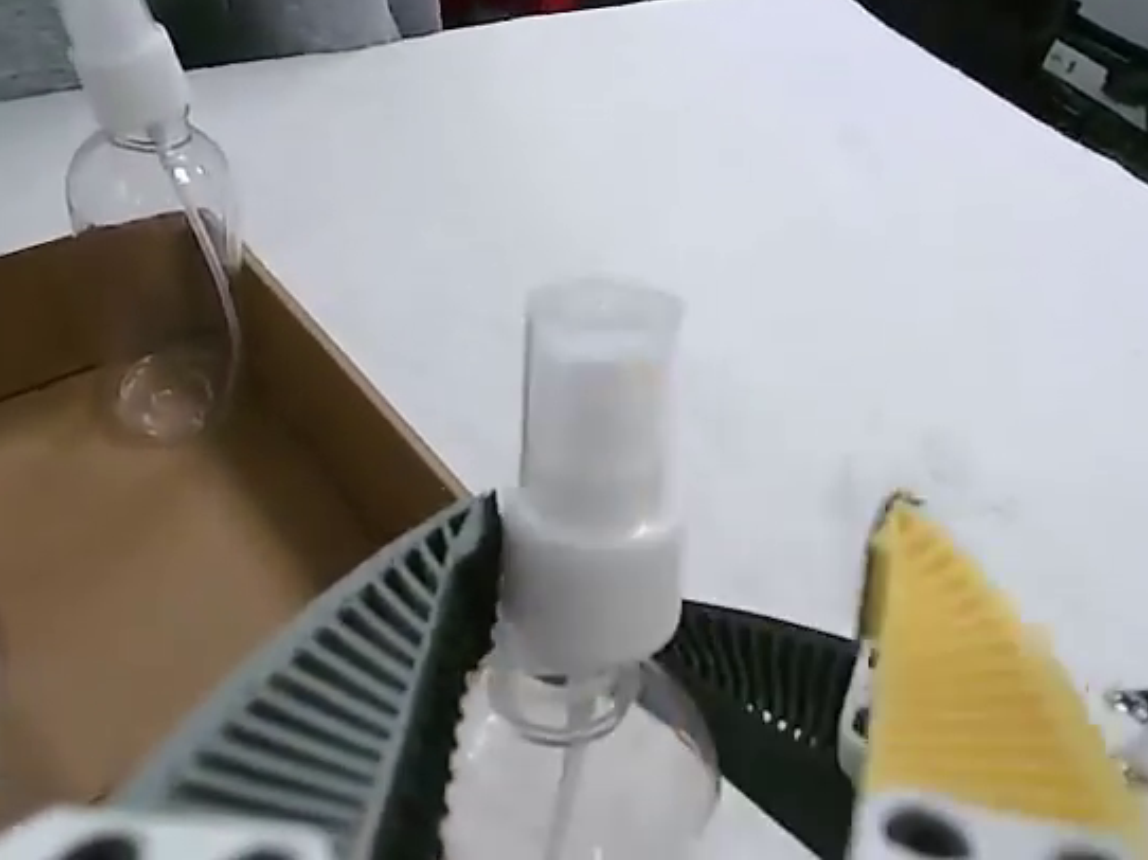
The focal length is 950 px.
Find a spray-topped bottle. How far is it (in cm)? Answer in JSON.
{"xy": [149, 181], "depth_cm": 26.4}
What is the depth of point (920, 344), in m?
0.45
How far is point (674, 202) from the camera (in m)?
0.52
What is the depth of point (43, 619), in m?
0.27
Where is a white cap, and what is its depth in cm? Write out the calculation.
Pixel: (130, 75)
Endpoints: (70, 40), (146, 7)
Size in pixels = sqrt((146 - 70)^2 + (40 - 7)^2) = 83 px
True size ≈ 2.0 cm
Depth = focal length * true size / size in pixels = 950 * 2.0 / 83 = 22.9 cm
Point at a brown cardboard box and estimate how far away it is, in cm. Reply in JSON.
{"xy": [130, 568], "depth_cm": 28.9}
